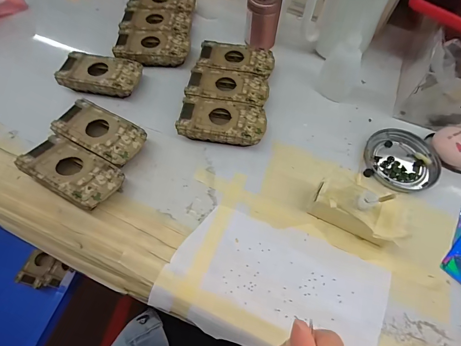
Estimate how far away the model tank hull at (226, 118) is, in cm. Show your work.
Edges: (179, 116), (266, 129)
Actual size ≈ 10.1 cm
Size in pixels = sqrt((266 - 179)^2 + (129 - 116)^2) = 88 px
Focal length ≈ 280 px
Depth = focal length * actual size / size in pixels = 280 * 10.1 / 88 = 32.1 cm
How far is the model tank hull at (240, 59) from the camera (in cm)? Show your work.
Edges: (200, 51), (274, 65)
Actual size ≈ 10.0 cm
Size in pixels = sqrt((274 - 200)^2 + (65 - 51)^2) = 75 px
Depth = focal length * actual size / size in pixels = 280 * 10.0 / 75 = 37.3 cm
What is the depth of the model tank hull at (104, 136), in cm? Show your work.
Edges: (65, 112), (139, 151)
Actual size ≈ 9.2 cm
Size in pixels = sqrt((139 - 65)^2 + (151 - 112)^2) = 84 px
Depth = focal length * actual size / size in pixels = 280 * 9.2 / 84 = 30.7 cm
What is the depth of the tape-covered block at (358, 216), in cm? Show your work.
Edges: (317, 189), (408, 231)
Actual size ≈ 9.5 cm
Size in pixels = sqrt((408 - 317)^2 + (231 - 189)^2) = 100 px
Depth = focal length * actual size / size in pixels = 280 * 9.5 / 100 = 26.6 cm
